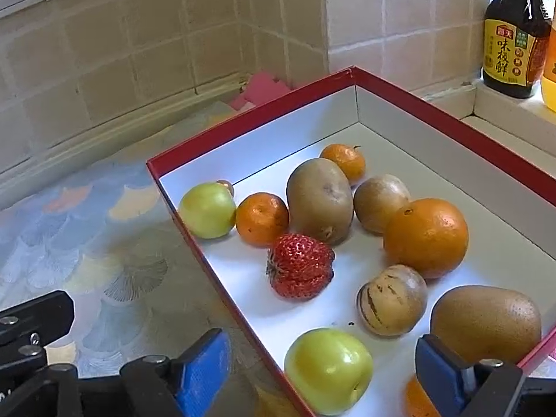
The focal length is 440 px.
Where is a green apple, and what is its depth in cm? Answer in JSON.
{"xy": [328, 371], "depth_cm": 22.5}
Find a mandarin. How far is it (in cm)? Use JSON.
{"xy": [261, 219], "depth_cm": 32.5}
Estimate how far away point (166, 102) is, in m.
0.513
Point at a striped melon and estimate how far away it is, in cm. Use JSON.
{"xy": [392, 300], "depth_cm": 25.4}
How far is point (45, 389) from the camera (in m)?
0.071
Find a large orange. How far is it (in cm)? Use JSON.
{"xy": [426, 238], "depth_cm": 27.1}
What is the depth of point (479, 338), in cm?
22.1
